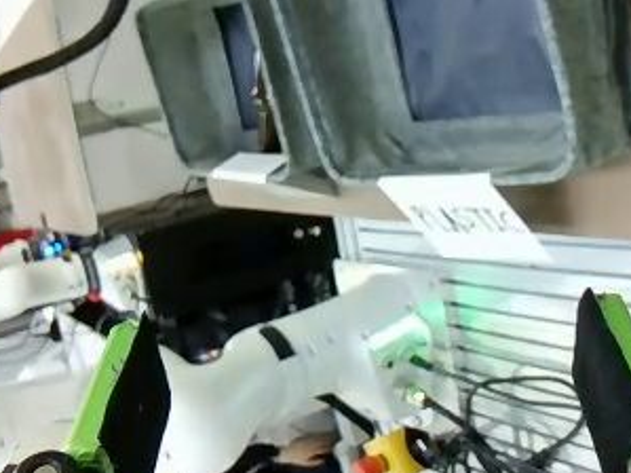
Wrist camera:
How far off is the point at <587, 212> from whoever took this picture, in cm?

That's 55 centimetres.

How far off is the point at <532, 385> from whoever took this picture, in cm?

That's 85 centimetres.

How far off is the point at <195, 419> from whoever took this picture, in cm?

That's 88 centimetres.

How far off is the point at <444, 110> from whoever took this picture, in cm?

That's 64 centimetres.

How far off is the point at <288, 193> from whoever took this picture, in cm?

That's 89 centimetres.

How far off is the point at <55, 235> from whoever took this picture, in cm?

That's 232 centimetres.

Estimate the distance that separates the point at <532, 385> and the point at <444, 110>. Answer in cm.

About 37 centimetres, straight-line.

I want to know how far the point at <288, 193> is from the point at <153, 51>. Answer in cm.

Roughly 24 centimetres.

